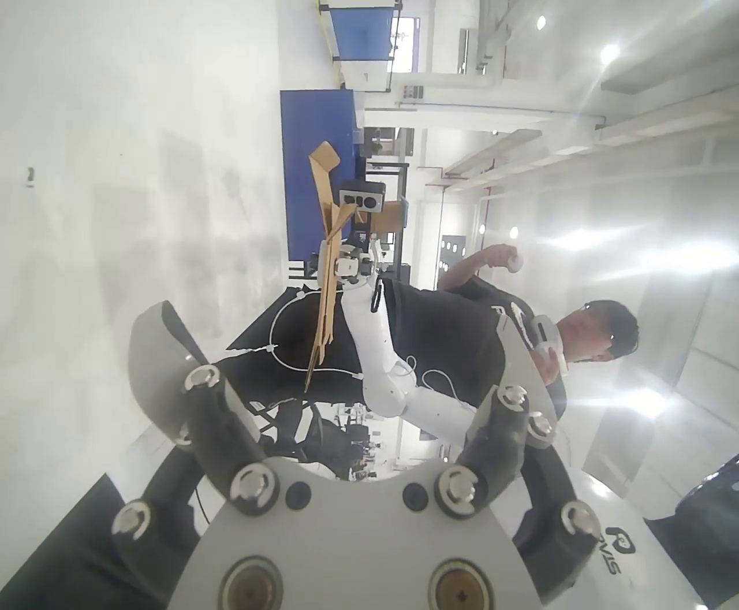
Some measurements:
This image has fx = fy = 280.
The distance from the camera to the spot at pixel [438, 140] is 707.1 centimeters.
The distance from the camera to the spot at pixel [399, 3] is 347.6 centimeters.
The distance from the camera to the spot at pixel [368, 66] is 479.6 centimeters.
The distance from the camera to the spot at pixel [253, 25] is 41.5 centimeters.
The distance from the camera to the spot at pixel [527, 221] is 663.9 centimeters.
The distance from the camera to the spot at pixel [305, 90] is 63.1 centimeters.
